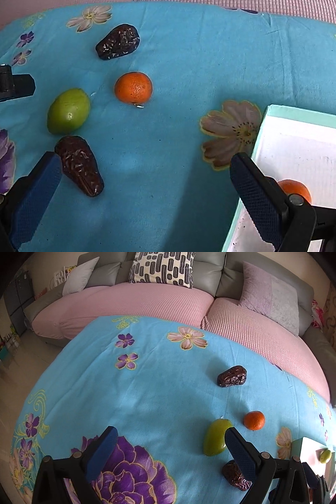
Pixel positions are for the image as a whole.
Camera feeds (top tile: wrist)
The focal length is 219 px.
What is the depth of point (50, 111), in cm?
20.1
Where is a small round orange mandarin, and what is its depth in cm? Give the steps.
Position in the image: (134, 87)
Opposite edges: (115, 83), (152, 92)
Size in pixels = √((152 - 115)² + (92 - 83)²) = 38 px
True size ≈ 3.5 cm
Depth = focal length · true size / size in pixels = 219 · 3.5 / 38 = 20.2 cm
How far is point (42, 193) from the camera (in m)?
0.083
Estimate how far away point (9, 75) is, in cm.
10.9
